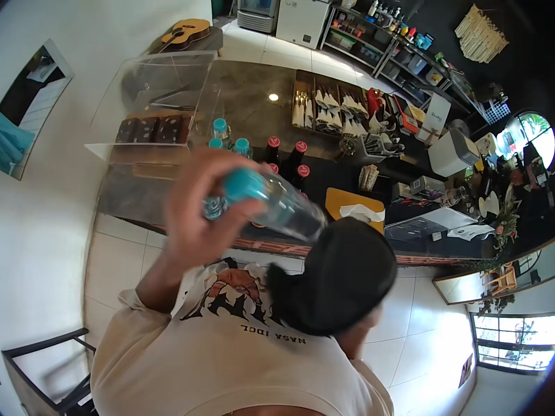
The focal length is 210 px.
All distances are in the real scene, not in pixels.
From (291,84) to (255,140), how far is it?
1.175 feet

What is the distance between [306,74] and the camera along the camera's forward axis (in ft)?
2.804

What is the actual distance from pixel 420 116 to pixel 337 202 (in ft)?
2.240

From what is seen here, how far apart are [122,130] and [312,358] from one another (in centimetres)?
68.2

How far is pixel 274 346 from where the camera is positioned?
0.205 m

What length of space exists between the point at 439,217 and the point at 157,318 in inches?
38.79

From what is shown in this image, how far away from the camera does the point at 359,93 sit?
82.9 centimetres

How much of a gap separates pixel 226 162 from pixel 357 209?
0.463 meters

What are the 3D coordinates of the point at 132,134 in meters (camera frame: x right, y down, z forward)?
(-0.395, -0.208, 0.461)

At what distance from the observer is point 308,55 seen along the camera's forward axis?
84.37 inches

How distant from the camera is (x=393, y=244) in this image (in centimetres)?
71.9

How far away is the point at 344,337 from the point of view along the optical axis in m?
0.321

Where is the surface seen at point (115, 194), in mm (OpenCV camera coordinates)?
(-538, -49, 558)

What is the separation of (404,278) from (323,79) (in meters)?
1.796

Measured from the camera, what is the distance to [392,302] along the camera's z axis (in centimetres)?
160.3

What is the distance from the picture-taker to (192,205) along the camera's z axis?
0.167 m

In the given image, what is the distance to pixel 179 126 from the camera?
494mm

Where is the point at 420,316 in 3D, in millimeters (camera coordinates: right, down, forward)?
(1463, 1060, 1562)
